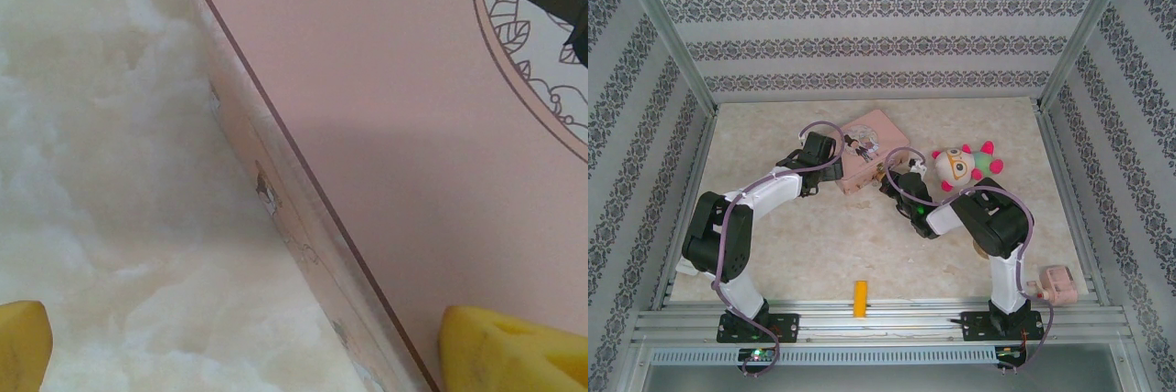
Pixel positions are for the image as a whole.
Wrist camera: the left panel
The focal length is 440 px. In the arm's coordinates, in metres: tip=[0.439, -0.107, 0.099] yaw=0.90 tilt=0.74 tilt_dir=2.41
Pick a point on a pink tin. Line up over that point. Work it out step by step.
Pink tin: at (391, 143)
Going straight down, the gripper lands at: (230, 311)
Error right in the image ~ 0.037 m
Error up in the image ~ 0.043 m
Image right, in the arm's axes = (cos(yaw), sin(yaw)) = (cos(0.90), sin(0.90)) = (0.622, 0.783)
Image up, in the arm's axes = (-sin(yaw), cos(yaw)) = (-0.783, 0.622)
Move = error right * image right + error up * image up = 0.037 * (0.622, 0.783) + 0.043 * (-0.783, 0.622) = (-0.011, 0.056) m
Target = tip + move = (0.439, -0.107) + (-0.011, 0.056) = (0.428, -0.051) m
Distance to move = sqrt((-0.011)**2 + 0.056**2) = 0.057 m
Lined up to begin with (within 0.02 m)? 0.057 >= 0.02, so no
